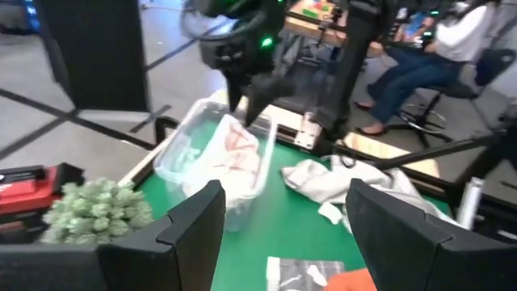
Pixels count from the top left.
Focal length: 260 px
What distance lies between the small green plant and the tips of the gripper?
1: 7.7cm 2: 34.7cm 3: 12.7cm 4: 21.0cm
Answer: 2
